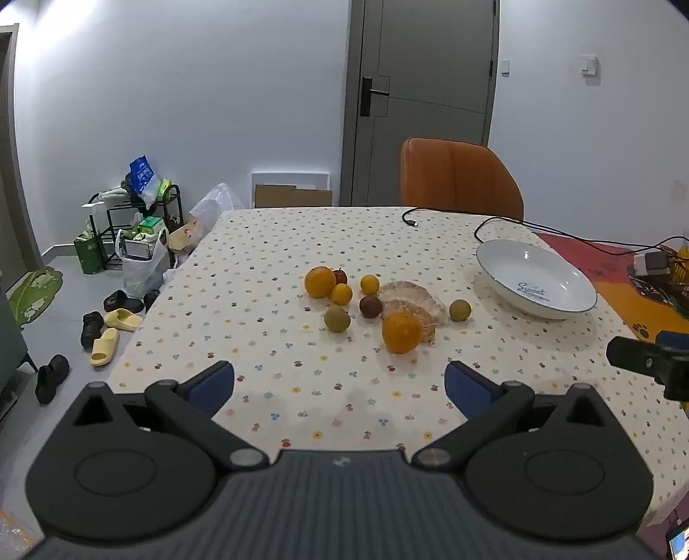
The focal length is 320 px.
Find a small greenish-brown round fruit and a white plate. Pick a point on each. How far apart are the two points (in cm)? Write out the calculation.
Small greenish-brown round fruit: at (336, 318), depth ≈ 33.4 cm
White plate: at (534, 278), depth ≈ 45.7 cm
Offset across the image ≈ 32.5 cm
Depth offset = 45.7 − 33.4 = 12.3 cm
Distance = √(offset across the image² + depth offset²) = √(32.5² + 12.3²) = 34.7 cm
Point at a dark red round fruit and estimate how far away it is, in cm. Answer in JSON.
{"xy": [371, 306], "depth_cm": 36.0}
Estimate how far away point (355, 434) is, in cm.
23.8
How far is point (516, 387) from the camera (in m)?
0.089
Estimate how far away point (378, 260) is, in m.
0.487
